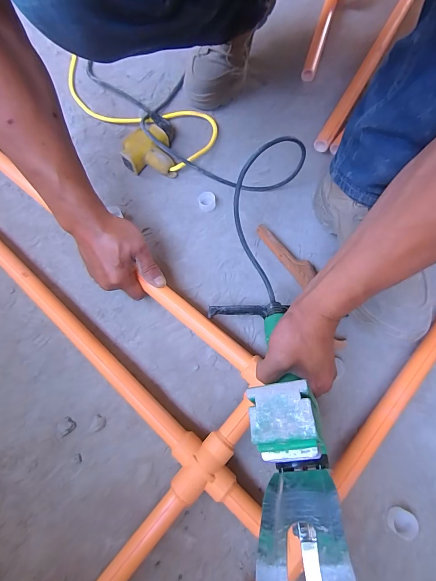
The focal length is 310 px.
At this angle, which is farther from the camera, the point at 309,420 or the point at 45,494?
the point at 45,494

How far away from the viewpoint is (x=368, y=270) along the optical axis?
282 mm

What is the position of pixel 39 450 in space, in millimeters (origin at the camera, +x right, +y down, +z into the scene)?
(-233, 208, 408)

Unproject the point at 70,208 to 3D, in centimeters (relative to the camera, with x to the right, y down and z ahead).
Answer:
(-18.3, -10.2, 39.3)

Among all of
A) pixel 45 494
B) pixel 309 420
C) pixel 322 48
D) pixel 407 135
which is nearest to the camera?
pixel 309 420

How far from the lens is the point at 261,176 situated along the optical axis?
1.821ft

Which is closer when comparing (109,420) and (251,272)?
(109,420)

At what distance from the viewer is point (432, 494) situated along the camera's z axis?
36.9 centimetres

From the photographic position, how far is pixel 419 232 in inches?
9.75

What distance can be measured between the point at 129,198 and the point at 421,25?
1.415ft

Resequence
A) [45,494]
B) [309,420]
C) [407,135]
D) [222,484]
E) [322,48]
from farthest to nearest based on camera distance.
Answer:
[322,48] > [45,494] > [222,484] > [407,135] > [309,420]

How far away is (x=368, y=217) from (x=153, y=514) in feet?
1.268

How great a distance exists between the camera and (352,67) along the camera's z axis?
0.626 m

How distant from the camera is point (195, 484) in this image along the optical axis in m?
0.341

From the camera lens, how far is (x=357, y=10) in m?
0.678

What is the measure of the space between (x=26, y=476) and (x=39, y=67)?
490mm

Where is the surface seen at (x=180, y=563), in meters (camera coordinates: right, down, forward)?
(-0.044, 0.316, 0.359)

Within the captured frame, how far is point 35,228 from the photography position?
535mm

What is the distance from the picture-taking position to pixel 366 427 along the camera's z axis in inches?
14.69

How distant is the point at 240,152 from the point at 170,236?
0.209 metres

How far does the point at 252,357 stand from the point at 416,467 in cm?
24.3

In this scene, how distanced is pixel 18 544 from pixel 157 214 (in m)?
0.479

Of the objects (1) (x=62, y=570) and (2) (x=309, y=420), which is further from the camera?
(1) (x=62, y=570)
